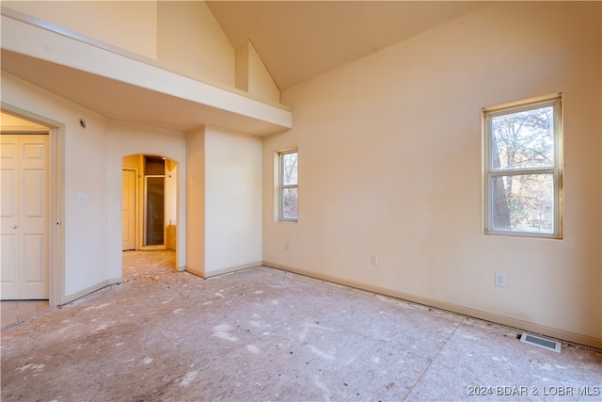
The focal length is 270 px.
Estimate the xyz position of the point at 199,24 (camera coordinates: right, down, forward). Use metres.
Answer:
(-1.55, -2.70, 4.18)

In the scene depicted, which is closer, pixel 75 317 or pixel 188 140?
pixel 75 317

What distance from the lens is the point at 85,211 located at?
3.47m

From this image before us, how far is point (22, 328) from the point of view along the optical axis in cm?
257

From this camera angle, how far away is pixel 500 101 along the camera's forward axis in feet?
8.75

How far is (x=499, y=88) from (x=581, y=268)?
5.78 feet

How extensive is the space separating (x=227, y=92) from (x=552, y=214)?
12.5 ft

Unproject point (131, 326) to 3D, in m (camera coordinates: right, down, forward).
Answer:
(-1.64, 1.21, 2.63)

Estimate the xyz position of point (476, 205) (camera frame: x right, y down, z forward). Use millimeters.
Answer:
(1806, 48, 2799)

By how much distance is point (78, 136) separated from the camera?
3.34 m

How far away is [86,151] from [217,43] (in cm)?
254

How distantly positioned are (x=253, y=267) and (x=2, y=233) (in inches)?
130

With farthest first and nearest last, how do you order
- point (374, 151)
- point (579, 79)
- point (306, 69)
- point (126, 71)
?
point (306, 69) → point (374, 151) → point (126, 71) → point (579, 79)

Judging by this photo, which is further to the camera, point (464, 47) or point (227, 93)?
point (227, 93)

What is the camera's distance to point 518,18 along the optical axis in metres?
2.58

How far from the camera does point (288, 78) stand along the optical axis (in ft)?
14.8

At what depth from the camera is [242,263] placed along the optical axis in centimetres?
480

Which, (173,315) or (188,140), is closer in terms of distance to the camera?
(173,315)

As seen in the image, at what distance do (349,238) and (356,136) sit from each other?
143 cm

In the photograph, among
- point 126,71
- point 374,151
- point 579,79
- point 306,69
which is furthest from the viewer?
point 306,69

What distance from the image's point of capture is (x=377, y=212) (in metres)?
3.56

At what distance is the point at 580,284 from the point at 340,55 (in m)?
3.63

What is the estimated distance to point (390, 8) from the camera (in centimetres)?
310
